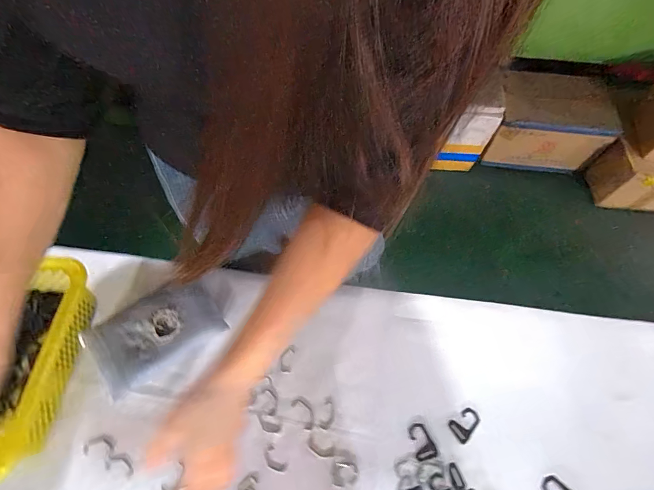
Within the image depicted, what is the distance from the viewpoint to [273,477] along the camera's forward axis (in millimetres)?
438

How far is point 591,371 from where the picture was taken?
54.3 cm

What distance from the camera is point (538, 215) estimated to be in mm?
1326

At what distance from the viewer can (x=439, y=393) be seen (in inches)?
19.31

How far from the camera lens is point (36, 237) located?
1.099ft

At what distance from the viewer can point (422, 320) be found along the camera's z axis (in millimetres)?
532

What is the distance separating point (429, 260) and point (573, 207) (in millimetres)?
566

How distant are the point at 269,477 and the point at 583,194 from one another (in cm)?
149.7

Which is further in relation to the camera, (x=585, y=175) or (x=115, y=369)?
(x=585, y=175)

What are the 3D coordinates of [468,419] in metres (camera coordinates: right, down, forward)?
(0.187, 0.231, 0.475)

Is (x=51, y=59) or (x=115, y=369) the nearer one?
(x=115, y=369)

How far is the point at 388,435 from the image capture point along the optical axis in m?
0.464

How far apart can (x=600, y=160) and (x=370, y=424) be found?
1.365 metres

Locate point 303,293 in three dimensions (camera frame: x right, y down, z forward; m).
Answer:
(-0.020, 0.041, 0.297)

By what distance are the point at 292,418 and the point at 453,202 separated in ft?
3.763

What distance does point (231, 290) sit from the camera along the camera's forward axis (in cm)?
53.3

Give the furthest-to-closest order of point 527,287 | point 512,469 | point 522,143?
point 522,143 > point 527,287 > point 512,469

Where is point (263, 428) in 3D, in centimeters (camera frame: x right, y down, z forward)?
(-8.2, 23.6, 46.0)

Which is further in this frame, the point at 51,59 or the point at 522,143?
the point at 522,143

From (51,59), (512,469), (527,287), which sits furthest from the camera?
(527,287)

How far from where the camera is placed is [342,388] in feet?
1.603

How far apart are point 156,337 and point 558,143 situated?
1.486m

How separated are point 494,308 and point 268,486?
0.404 m
